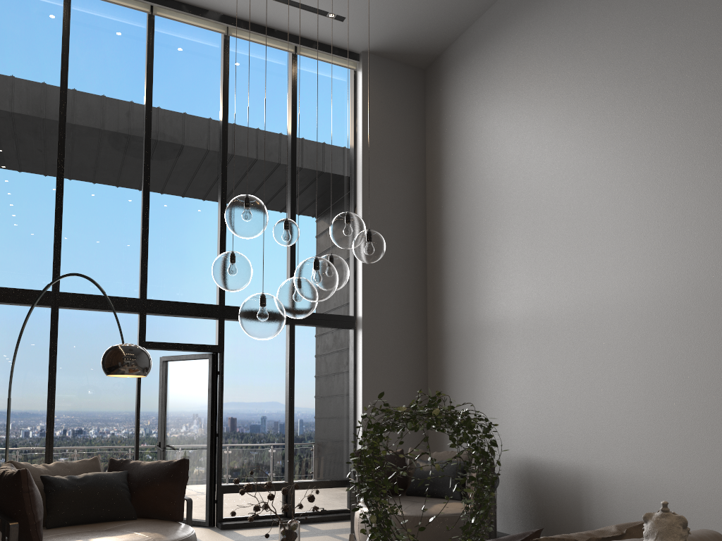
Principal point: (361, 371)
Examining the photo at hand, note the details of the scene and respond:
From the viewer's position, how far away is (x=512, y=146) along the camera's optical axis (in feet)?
21.9

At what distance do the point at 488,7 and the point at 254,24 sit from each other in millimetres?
2766

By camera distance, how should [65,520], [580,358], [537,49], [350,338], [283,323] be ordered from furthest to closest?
[350,338]
[537,49]
[580,358]
[65,520]
[283,323]

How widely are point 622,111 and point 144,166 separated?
488 cm

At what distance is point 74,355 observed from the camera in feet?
21.2

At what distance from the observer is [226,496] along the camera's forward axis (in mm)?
7035

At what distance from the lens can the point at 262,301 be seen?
3.04 meters

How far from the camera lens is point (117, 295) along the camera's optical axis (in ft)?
22.0

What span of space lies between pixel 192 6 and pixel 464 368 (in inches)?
206

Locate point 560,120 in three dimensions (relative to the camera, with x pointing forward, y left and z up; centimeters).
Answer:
(605, -195, 246)

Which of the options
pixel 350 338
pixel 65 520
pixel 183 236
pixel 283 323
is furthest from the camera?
pixel 350 338

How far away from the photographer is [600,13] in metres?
5.63

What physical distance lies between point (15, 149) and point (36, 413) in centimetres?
273

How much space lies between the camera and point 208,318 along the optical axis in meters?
7.04

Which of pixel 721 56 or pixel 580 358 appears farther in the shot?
pixel 580 358

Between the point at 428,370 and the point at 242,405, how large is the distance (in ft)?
8.01

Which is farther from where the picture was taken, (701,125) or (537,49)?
(537,49)

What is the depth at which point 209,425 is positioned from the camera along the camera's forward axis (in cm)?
700

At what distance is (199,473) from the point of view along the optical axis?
279 inches

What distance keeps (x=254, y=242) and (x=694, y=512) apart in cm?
538

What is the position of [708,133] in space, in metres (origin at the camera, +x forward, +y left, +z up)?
(4.64, -2.61, 1.79)

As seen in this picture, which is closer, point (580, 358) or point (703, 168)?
point (703, 168)

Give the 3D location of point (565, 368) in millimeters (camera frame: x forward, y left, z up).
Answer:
(5871, -1942, 20)
